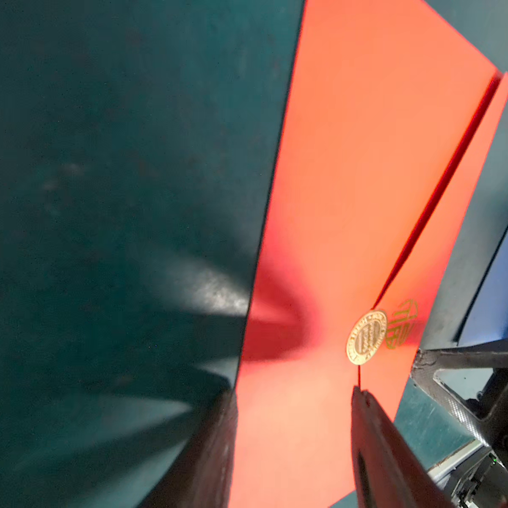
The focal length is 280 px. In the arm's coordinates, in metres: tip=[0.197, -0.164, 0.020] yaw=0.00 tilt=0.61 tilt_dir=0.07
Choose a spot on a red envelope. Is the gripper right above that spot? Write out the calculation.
Red envelope: pixel (396, 101)
Where the gripper would land: (279, 382)
Error right in the picture ≈ 0.049 m
Error up in the picture ≈ 0.087 m
Picture right, in the arm's axes = (cos(yaw), sin(yaw)) = (cos(0.00), sin(0.00)) = (1.000, 0.000)
Picture up, in the arm's axes = (-sin(yaw), cos(yaw)) = (0.000, 1.000)
Move = error right · picture right + error up · picture up = 0.049 · (1.000, 0.000) + 0.087 · (0.000, 1.000) = (0.049, 0.087) m
New position = tip + move = (0.197, -0.164) + (0.049, 0.087) = (0.246, -0.077) m
Distance to move = √(0.049² + 0.087²) = 0.100 m
Lined up (within 0.02 m)? 0.100 ≥ 0.02, so no
